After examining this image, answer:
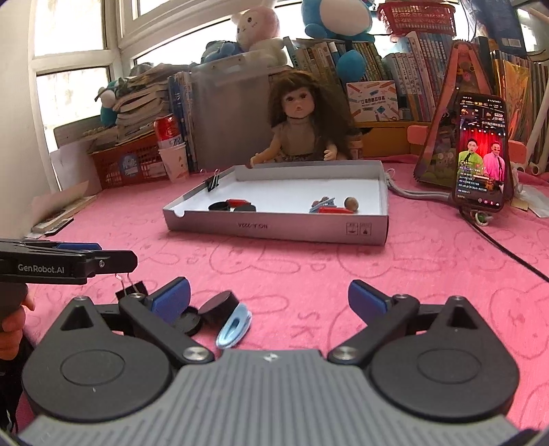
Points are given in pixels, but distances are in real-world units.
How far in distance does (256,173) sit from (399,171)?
0.973 feet

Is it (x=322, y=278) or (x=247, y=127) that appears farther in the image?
(x=247, y=127)

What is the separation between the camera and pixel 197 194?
43.3 cm

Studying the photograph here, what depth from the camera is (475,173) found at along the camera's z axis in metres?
0.26

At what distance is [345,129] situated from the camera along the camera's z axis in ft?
1.62

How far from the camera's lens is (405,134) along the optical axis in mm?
511

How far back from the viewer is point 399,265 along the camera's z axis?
22.1 centimetres

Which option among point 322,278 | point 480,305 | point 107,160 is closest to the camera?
point 480,305

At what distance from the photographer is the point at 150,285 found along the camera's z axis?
0.25m

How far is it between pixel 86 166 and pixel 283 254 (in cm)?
86.8

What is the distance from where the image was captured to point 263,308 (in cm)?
20.4

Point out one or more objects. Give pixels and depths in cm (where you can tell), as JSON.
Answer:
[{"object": "light blue clip", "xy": [233, 328], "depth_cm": 17.4}, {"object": "black disc", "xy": [220, 307], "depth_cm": 18.2}, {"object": "lit phone", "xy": [480, 154], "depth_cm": 24.9}, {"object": "binder clip", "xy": [132, 290]}]

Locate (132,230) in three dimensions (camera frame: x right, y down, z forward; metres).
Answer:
(-0.239, 0.022, 0.395)

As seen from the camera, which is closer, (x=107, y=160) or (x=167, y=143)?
(x=167, y=143)

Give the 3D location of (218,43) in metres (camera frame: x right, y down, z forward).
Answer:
(-0.159, -0.529, 0.633)

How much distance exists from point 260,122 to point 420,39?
1.545ft

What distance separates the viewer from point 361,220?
250 mm

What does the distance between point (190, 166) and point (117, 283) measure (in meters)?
0.49
